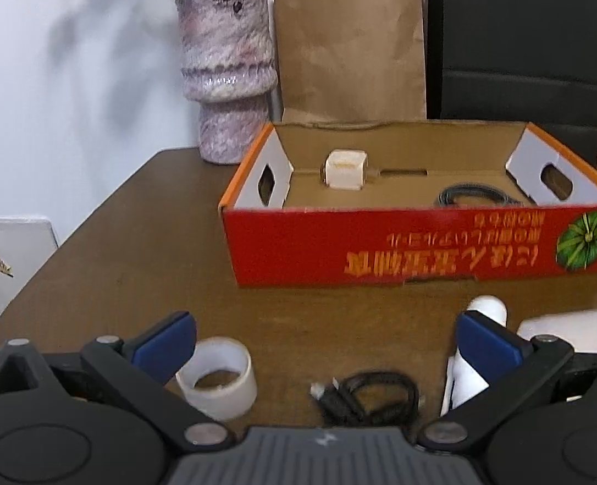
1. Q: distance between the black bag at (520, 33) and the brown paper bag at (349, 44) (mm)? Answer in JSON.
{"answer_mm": 227}
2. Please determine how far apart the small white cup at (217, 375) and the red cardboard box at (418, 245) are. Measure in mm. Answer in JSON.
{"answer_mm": 165}
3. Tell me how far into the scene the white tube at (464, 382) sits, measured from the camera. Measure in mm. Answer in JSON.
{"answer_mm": 201}
